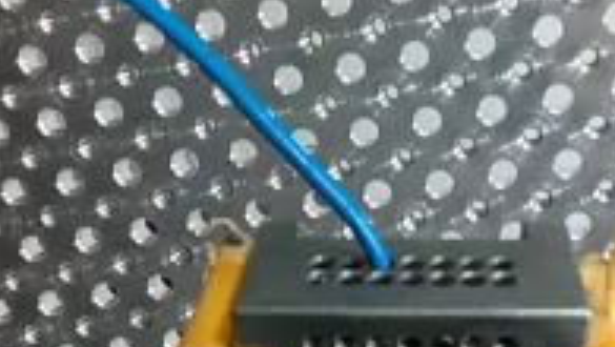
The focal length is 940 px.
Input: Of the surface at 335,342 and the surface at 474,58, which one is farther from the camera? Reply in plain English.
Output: Of the surface at 474,58 and the surface at 335,342, the one with the larger depth is the surface at 474,58.
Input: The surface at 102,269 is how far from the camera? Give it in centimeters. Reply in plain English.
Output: By my estimate, the surface at 102,269 is 32.7 cm from the camera.
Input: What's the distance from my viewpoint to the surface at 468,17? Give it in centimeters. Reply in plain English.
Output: The surface at 468,17 sits 27.7 cm from the camera.
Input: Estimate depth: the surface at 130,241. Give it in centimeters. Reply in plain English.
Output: The surface at 130,241 sits 32.2 cm from the camera.
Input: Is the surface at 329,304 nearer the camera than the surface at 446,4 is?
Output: Yes.
